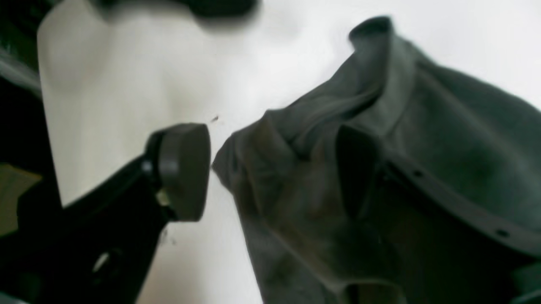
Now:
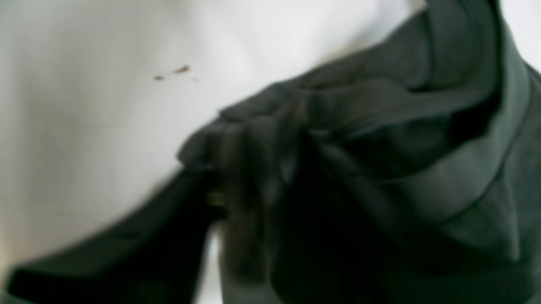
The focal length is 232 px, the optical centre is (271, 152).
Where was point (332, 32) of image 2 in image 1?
[311, 75]
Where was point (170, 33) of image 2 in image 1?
[208, 98]
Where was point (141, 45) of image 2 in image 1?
[192, 108]
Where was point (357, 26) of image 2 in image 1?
[328, 67]
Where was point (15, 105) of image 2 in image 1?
[123, 157]
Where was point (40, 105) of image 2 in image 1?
[137, 154]
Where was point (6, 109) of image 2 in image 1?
[118, 160]
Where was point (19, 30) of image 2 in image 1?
[123, 113]
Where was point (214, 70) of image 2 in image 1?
[237, 115]
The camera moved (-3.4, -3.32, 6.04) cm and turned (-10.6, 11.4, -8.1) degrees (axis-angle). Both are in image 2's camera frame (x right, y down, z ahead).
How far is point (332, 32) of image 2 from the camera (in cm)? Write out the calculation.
In image 1: (311, 75)
Lens distortion: small
With the camera's turn undone = (311, 75) rotated by (10.6, -11.4, 8.1) degrees = (280, 30)
Disparity in x = 280 - 332 = -52 px
Pixels from centre = 280 - 271 = 9 px
Depth = (focal length * move right - pixels from centre * move ahead) / disparity = (232 * (-3.4) - 9 * 6.04) / (-52) = (-788.8 - 54.36) / (-52) = -843.16 / (-52) = 16.2 cm
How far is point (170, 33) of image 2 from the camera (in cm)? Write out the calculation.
In image 1: (208, 98)
Lens distortion: small
With the camera's turn undone = (208, 98) rotated by (10.6, -11.4, 8.1) degrees = (161, 30)
Disparity in x = 161 - 170 = -9 px, too small to triangulate
Estimated depth ≈ 16.2 cm
